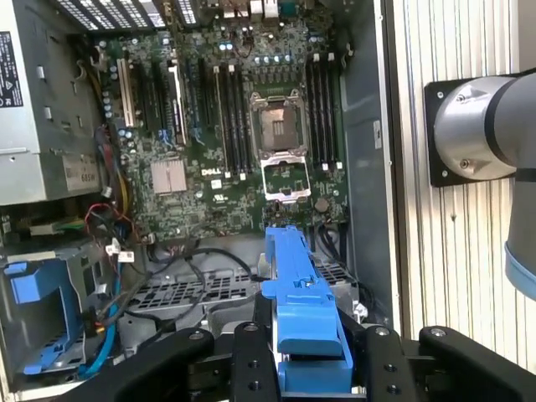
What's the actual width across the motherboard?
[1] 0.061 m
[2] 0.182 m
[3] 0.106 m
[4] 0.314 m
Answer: 4
